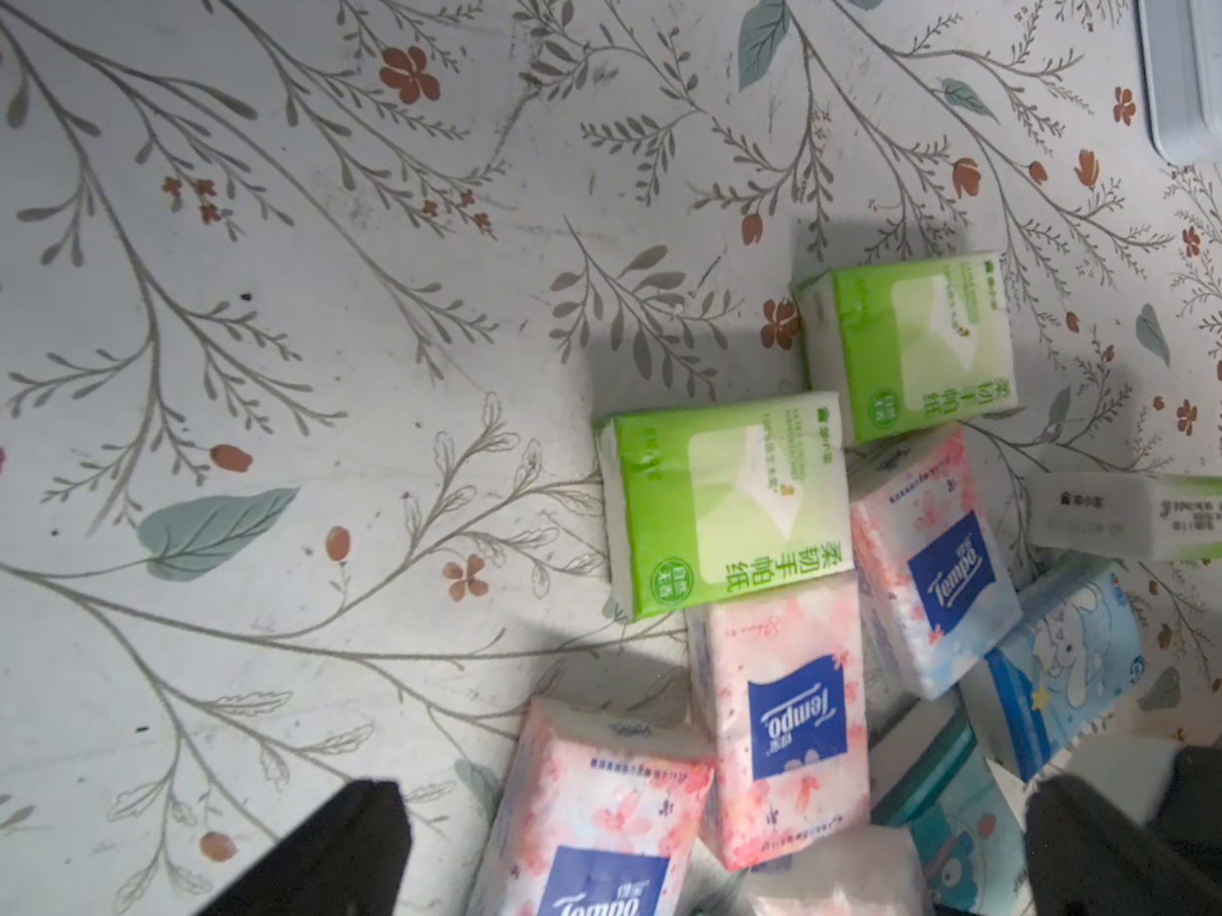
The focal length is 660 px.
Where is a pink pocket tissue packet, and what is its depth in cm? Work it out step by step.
Location: (610, 779)
Edge pixels: (484, 853), (675, 906)
Span in the image = sqrt((675 - 484)^2 + (906 - 853)^2) = 198 px
Real span: about 5.3 cm
Distance from the camera = focal length * real span / span in the image = 660 * 5.3 / 198 = 17.7 cm
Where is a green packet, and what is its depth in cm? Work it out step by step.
Location: (722, 483)
Edge pixels: (715, 406), (736, 595)
Span in the image = sqrt((736 - 715)^2 + (595 - 406)^2) = 190 px
Real span: about 5.0 cm
Distance from the camera = focal length * real span / span in the image = 660 * 5.0 / 190 = 17.4 cm
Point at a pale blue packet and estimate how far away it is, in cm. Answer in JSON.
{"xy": [1044, 685], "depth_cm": 24.5}
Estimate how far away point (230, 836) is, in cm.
16.2
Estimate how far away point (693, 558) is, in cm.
18.2
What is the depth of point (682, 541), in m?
0.180
